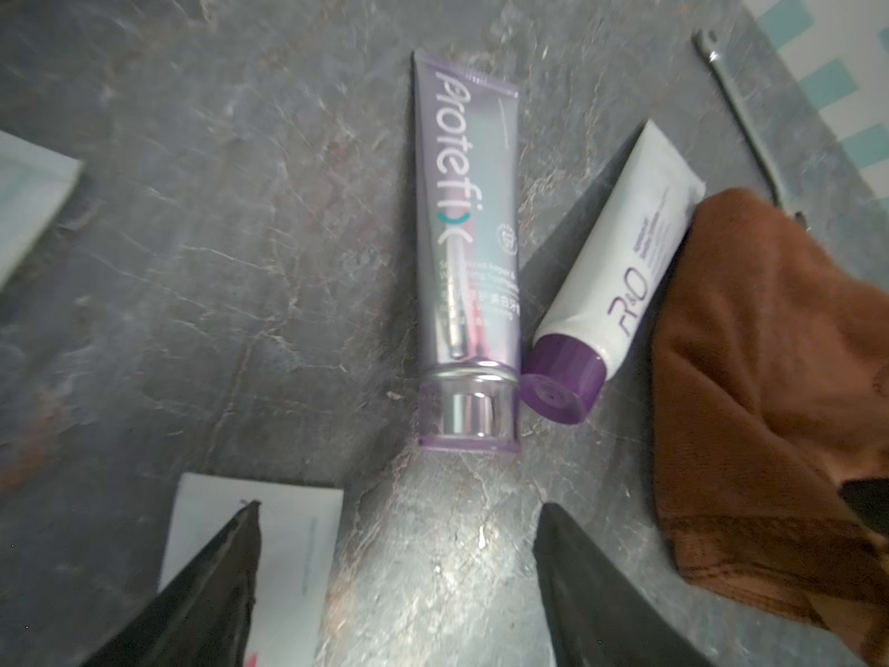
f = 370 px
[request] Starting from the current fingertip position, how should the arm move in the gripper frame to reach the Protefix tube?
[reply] 0.027 meters right / 0.056 meters up / 0.068 meters forward
